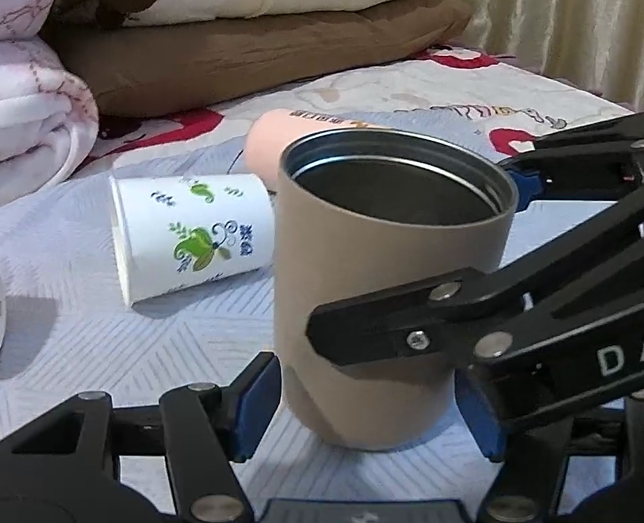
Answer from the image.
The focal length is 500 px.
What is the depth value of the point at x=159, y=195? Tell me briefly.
The camera is separated from the point at x=159, y=195 by 23 centimetres.
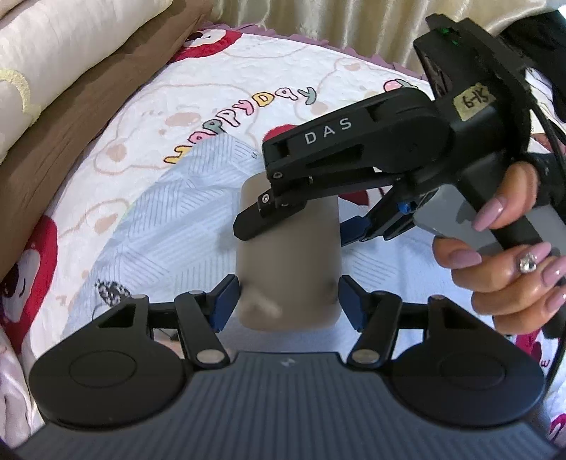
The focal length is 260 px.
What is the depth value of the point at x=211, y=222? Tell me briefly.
The camera is separated from the point at x=211, y=222 by 25 centimetres.
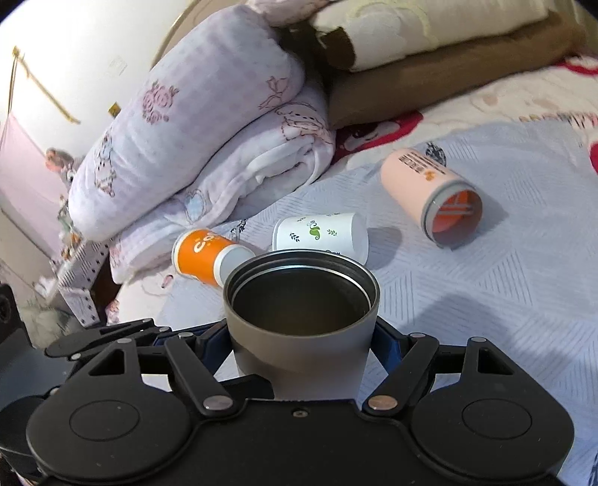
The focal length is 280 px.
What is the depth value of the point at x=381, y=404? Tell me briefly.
The camera is separated from the point at x=381, y=404 by 6 centimetres.
